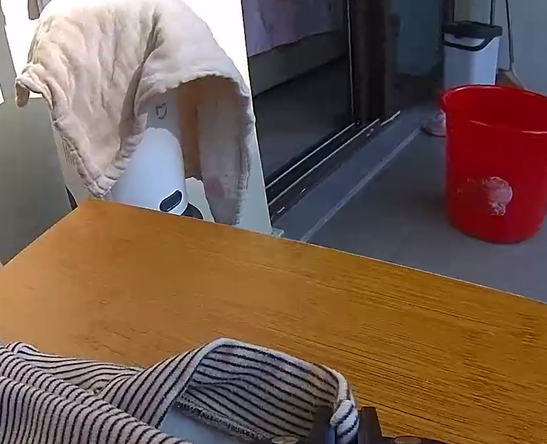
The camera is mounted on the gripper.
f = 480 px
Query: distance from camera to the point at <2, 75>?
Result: around 51.1cm
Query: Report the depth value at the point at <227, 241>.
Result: around 29.1cm
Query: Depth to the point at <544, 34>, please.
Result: around 185.5cm
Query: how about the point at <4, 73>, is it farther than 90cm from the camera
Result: no
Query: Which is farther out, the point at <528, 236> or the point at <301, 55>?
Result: the point at <301, 55>
